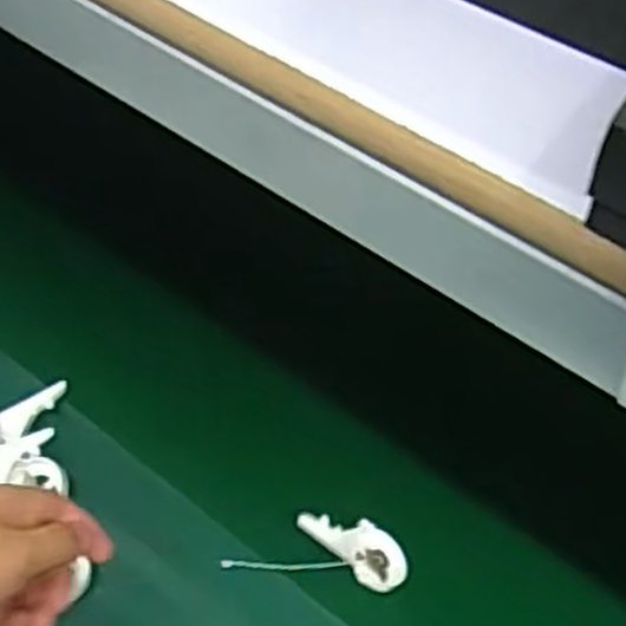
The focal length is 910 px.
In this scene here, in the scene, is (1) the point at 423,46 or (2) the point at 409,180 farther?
(1) the point at 423,46

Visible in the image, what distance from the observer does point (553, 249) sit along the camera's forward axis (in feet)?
0.855

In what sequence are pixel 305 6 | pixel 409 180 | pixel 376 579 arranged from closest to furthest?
1. pixel 409 180
2. pixel 305 6
3. pixel 376 579

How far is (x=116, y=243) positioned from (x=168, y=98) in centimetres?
54.1

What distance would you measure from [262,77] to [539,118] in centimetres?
10.4

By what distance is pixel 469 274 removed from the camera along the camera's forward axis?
0.960 feet

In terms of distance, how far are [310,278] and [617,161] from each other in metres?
0.608

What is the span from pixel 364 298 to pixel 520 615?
283mm

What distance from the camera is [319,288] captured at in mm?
788

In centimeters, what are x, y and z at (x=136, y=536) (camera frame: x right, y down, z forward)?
(-12.6, 16.0, 66.5)

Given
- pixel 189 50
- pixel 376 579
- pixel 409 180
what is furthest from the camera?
pixel 376 579

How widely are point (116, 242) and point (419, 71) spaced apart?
571mm

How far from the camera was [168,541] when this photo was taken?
664 mm

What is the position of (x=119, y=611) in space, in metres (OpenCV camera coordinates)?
(-0.133, 0.207, 0.644)

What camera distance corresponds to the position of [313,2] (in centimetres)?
36.4

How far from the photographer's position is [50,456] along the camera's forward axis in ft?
2.268

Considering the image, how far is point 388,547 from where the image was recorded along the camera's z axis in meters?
0.657

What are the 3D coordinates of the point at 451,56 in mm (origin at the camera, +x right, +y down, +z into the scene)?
(52, -96, 335)

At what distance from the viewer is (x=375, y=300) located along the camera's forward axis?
0.780 meters

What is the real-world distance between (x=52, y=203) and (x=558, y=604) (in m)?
0.575

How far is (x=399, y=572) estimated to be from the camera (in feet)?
2.141

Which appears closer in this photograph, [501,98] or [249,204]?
[501,98]

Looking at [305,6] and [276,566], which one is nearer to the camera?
[305,6]
